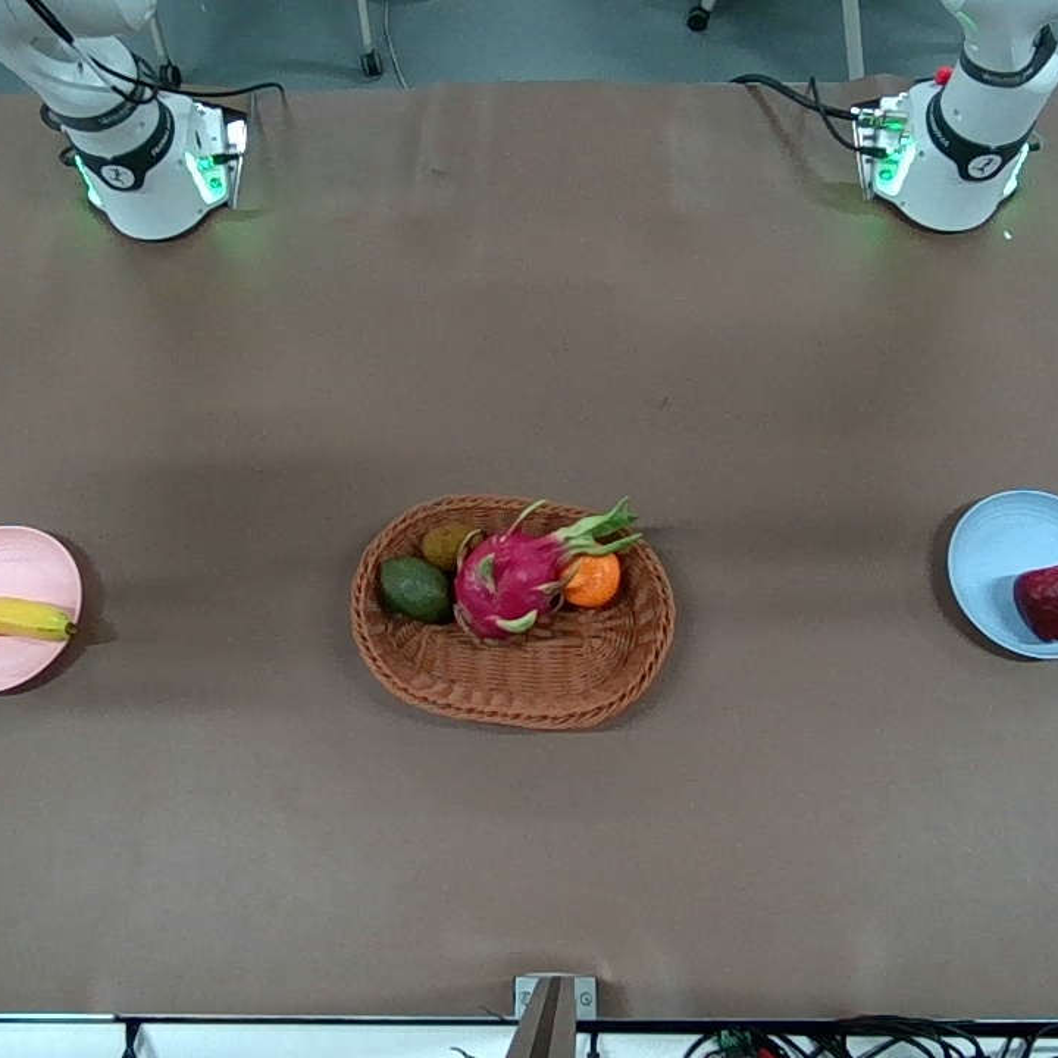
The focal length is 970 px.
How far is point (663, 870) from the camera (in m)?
1.01
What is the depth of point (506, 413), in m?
1.19
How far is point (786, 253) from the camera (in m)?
1.27
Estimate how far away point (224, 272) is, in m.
1.28
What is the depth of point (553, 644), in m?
1.08
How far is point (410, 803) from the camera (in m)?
1.03
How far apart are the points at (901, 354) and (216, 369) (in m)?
0.86
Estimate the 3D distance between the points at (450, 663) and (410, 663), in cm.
4.4
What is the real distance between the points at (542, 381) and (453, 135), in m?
0.40
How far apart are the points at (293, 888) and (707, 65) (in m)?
2.22
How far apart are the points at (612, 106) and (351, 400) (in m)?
0.56
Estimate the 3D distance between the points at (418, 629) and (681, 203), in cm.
66.9
